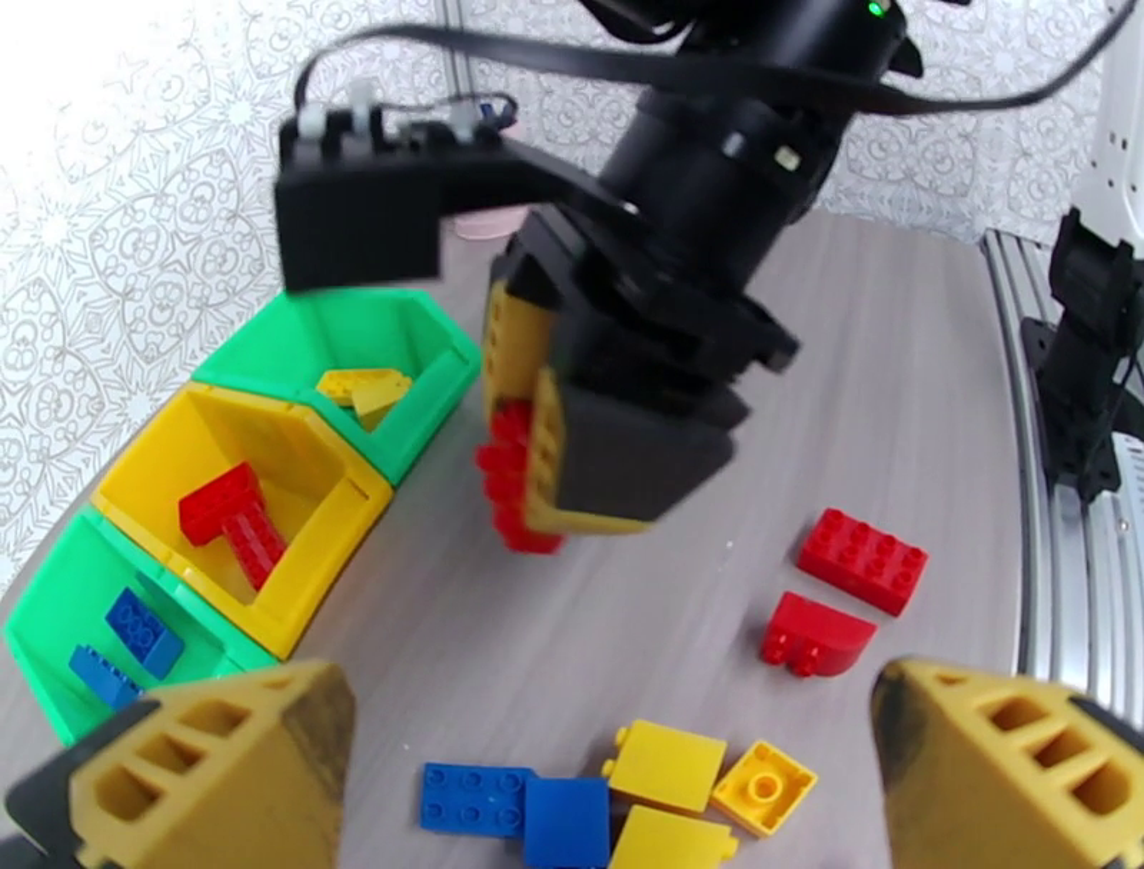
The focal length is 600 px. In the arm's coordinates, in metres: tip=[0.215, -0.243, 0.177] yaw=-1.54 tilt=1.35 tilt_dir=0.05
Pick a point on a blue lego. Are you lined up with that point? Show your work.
Blue lego: at (565, 809)
Spot straight below the gripper: (639, 831)
Error right in the image ≈ -0.028 m
Error up in the image ≈ 0.011 m
Image right, in the arm's axes = (cos(yaw), sin(yaw)) = (cos(-1.54), sin(-1.54)) = (0.031, -1.000)
Image up, in the arm's axes = (-sin(yaw), cos(yaw)) = (1.000, 0.031)
Move = error right × image right + error up × image up = -0.028 × (0.031, -1.000) + 0.011 × (1.000, 0.031) = (0.010, 0.028) m
Target = tip + move = (0.215, -0.243) + (0.010, 0.028) = (0.225, -0.215) m
Distance to move = √(0.010² + 0.028²) = 0.030 m
Lined up (within 0.02 m)? 0.030 ≥ 0.02, so no
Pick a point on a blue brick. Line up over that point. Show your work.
Blue brick: at (478, 801)
Spot straight below the gripper: (639, 831)
Error right in the image ≈ -0.066 m
Error up in the image ≈ 0.016 m
Image right, in the arm's axes = (cos(yaw), sin(yaw)) = (cos(-1.54), sin(-1.54)) = (0.031, -1.000)
Image up, in the arm's axes = (-sin(yaw), cos(yaw)) = (1.000, 0.031)
Move = error right × image right + error up × image up = -0.066 × (0.031, -1.000) + 0.016 × (1.000, 0.031) = (0.014, 0.066) m
Target = tip + move = (0.215, -0.243) + (0.014, 0.066) = (0.229, -0.177) m
Distance to move = √(0.014² + 0.066²) = 0.067 m
Lined up to begin with (within 0.02 m)? 0.067 ≥ 0.02, so no
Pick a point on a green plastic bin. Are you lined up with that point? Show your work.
Green plastic bin: at (303, 336)
Spot straight below the gripper: (639, 831)
Error right in the image ≈ -0.249 m
Error up in the image ≈ 0.339 m
Image right, in the arm's axes = (cos(yaw), sin(yaw)) = (cos(-1.54), sin(-1.54)) = (0.031, -1.000)
Image up, in the arm's axes = (-sin(yaw), cos(yaw)) = (1.000, 0.031)
Move = error right × image right + error up × image up = -0.249 × (0.031, -1.000) + 0.339 × (1.000, 0.031) = (0.331, 0.260) m
Target = tip + move = (0.215, -0.243) + (0.331, 0.260) = (0.546, 0.017) m
Distance to move = √(0.331² + 0.260²) = 0.421 m
Lined up (within 0.02 m)? 0.421 ≥ 0.02, so no
